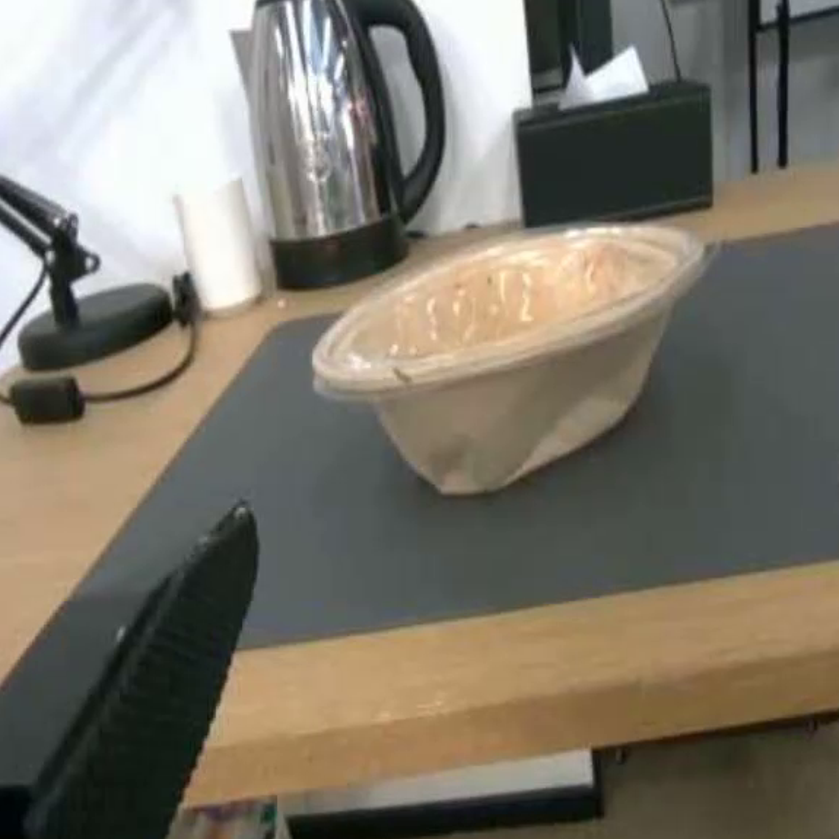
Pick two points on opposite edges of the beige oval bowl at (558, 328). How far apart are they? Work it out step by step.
Real size ≈ 17.0 cm
Endpoints: (380, 418), (703, 256)
Size in pixels = √((703 - 380)² + (418 - 256)²) = 361 px
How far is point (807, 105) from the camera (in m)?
2.673
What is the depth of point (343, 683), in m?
0.266
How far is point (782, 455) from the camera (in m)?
0.334
